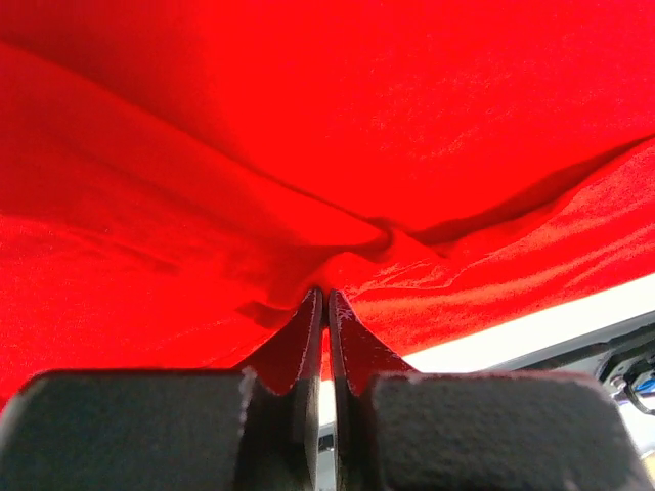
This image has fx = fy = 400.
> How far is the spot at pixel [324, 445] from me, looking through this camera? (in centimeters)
9.1 cm
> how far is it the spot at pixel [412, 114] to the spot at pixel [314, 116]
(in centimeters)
3.7 cm
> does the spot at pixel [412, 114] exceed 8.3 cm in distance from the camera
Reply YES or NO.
YES
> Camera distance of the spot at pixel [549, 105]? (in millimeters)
158 mm
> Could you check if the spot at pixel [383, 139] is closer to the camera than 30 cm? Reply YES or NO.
YES
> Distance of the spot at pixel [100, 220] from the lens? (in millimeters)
131 mm
